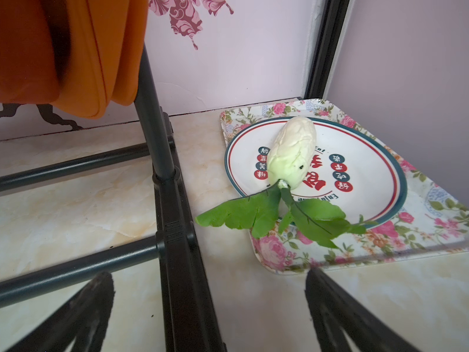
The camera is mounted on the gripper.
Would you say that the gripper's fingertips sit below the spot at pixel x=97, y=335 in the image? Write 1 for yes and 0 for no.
0
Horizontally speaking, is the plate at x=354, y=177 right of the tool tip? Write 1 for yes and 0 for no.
1
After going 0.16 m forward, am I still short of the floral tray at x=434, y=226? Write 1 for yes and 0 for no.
0
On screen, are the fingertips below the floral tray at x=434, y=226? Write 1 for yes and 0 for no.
1
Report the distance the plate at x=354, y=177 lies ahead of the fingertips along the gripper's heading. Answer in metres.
0.158
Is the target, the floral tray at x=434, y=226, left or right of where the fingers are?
right
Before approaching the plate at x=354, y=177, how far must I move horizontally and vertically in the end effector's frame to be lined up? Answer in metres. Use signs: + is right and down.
(0.183, 0.033)
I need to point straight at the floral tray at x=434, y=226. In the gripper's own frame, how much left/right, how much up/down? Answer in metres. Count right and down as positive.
(0.230, 0.051)
